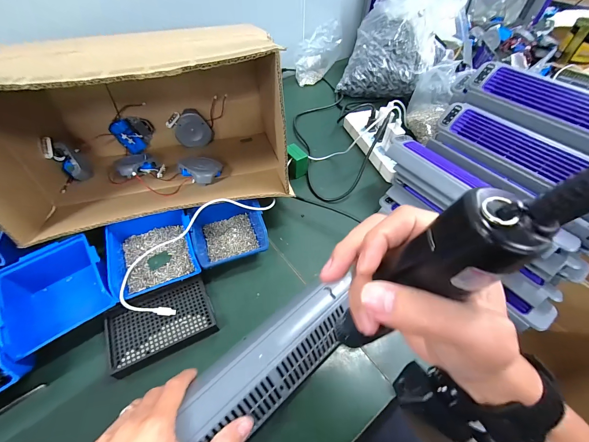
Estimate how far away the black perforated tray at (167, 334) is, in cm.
38.8
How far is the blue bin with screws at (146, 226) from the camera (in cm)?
42.7
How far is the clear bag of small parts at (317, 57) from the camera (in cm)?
84.4
